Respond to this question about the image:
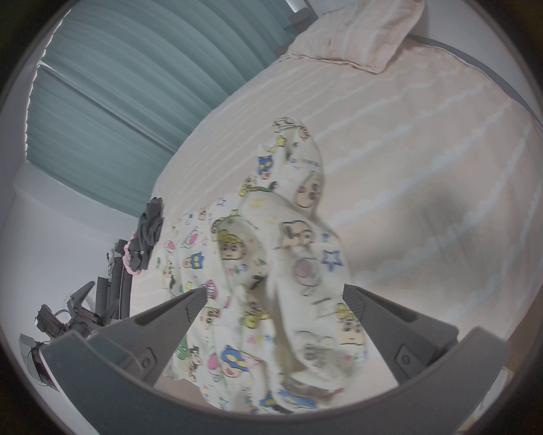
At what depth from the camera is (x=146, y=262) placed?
529 millimetres

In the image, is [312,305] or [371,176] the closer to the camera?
[312,305]

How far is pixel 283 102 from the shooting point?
1.154 feet

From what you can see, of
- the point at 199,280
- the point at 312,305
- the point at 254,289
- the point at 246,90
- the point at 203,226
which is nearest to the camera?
the point at 312,305

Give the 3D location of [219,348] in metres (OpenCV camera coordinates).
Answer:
(-0.067, 0.168, 0.143)

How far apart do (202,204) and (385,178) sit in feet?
1.320

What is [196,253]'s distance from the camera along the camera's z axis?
1.002 ft

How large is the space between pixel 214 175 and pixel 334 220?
1.192ft

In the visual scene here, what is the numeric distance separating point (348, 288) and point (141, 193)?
2518mm

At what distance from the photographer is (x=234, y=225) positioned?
7.20 inches

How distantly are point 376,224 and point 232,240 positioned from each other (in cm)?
17.0

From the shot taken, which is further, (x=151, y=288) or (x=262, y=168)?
(x=151, y=288)

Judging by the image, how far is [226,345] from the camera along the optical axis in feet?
0.455

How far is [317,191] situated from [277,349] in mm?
202

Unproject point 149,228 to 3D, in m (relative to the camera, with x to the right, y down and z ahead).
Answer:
(-0.557, 0.053, 0.547)

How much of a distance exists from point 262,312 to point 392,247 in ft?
0.507

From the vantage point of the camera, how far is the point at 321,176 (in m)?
0.200

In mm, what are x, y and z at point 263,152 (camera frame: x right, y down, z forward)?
(-15, -131, 279)

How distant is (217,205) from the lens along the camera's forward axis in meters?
0.314

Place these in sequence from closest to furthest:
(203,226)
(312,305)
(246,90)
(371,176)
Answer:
1. (312,305)
2. (371,176)
3. (203,226)
4. (246,90)

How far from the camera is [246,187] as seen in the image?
27.6cm

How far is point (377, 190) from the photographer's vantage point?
150 mm

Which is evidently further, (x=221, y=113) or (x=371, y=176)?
(x=221, y=113)
